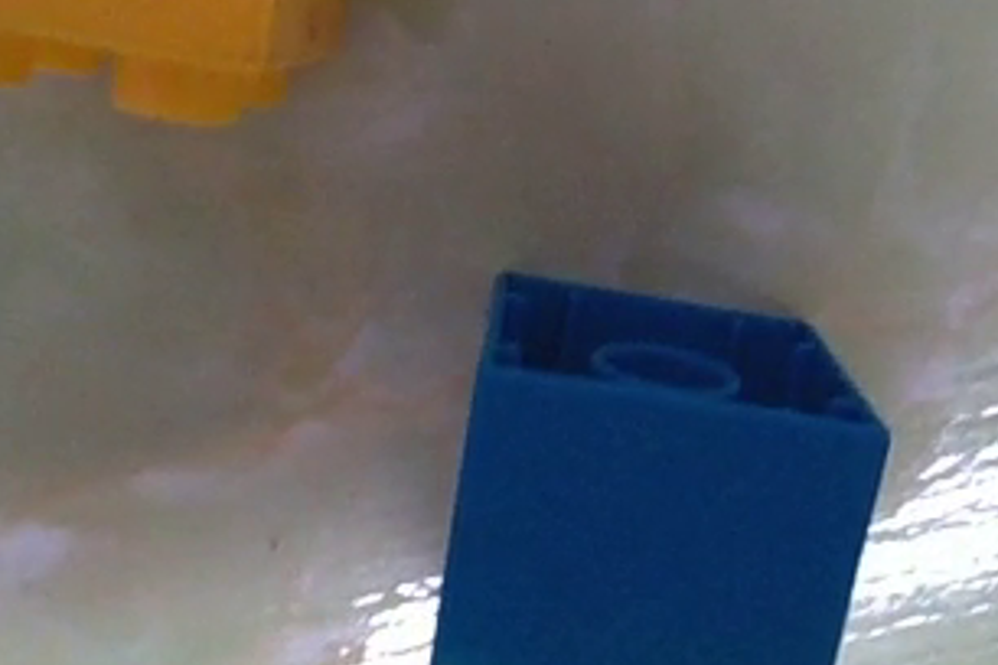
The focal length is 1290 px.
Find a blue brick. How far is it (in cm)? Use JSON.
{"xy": [644, 607], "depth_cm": 9.8}
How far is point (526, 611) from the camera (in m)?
0.098
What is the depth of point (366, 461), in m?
0.128
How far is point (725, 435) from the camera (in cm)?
9.6
